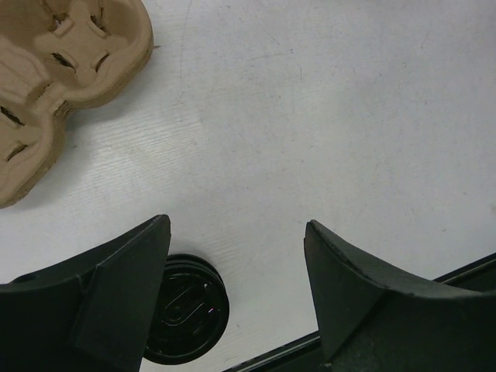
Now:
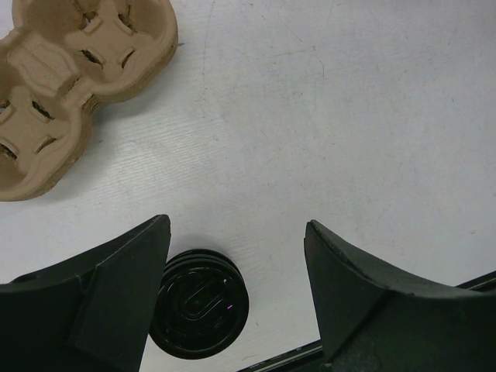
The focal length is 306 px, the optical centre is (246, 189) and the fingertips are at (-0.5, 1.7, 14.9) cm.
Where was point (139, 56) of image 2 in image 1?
[113, 61]
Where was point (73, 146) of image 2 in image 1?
[45, 155]
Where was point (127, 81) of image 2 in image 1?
[101, 87]
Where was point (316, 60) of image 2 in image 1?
[294, 63]
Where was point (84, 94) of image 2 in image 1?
[56, 101]
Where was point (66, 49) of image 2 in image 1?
[35, 54]
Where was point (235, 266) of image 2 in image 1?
[215, 270]
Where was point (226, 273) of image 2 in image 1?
[206, 278]
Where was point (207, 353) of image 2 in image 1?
[187, 357]
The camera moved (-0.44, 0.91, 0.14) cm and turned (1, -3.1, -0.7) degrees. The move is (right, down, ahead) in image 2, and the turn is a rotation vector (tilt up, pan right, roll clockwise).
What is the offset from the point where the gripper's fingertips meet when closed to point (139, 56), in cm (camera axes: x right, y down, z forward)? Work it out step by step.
Same point in image 1: (113, 61)
Lens distortion: small
Corrected for the turn = (113, 61) rotated by (-1, 3.1, 0.7) degrees = (135, 68)
Shift in y = 68 - 56 = 12 px
Pixels from centre = 68 - 189 = -121 px
Depth = (focal length * move down - pixels from centre * move ahead) / shift = (306 * 0.91 - (-121) * 0.14) / 12 = (278.46 - (-16.94)) / 12 = 295.4 / 12 = 24.6 cm
Right of the camera = (x - centre x) * depth / focal length = (139 - 246) * 24.6 / 306 = -8.6 cm
Down from the camera = (y - centre y) * depth / focal length = (56 - 189) * 24.6 / 306 = -10.7 cm
From the fingertips = (right, down, depth) - fingertips = (-8.6, -10.7, 24.6) - (-0.5, 1.7, 14.9) = (-8.1, -12.4, 9.7) cm
Between the fingers? no
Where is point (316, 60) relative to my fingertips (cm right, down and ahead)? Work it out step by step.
Same point in image 1: (294, 63)
Lens distortion: small
Corrected for the turn = (294, 63) rotated by (-1, 3.1, 0.7) degrees = (312, 69)
Shift in y = 69 - 60 = 9 px, too small to triangulate
Estimated depth ~ 33.4 cm
Right of the camera ~ 7.7 cm
Down from the camera ~ -14.3 cm
From the fingertips = (right, down, depth) - fingertips = (7.7, -14.3, 33.4) - (-0.5, 1.7, 14.9) = (8.2, -16.0, 18.5) cm
Between the fingers? no
